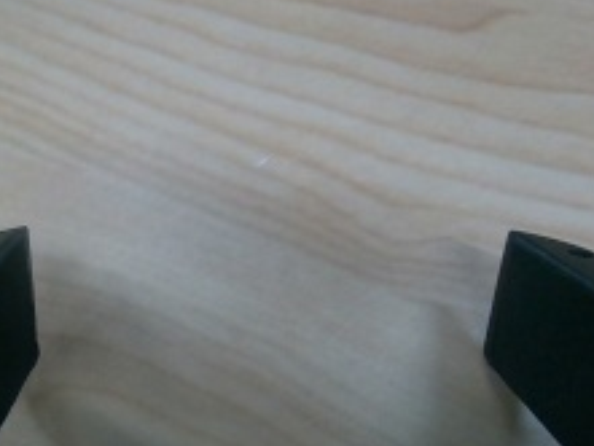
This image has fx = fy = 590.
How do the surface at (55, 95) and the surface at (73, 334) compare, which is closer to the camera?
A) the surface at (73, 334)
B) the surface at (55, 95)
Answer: A
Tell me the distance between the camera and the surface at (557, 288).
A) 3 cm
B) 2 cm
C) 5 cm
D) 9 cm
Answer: D
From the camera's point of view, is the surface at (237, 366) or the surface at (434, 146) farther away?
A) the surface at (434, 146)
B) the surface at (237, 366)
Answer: A
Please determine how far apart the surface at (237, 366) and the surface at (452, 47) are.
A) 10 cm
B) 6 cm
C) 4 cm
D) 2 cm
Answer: A
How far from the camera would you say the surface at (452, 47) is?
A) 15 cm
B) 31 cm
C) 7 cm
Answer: A
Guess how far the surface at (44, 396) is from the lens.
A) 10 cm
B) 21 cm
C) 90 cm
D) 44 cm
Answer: A
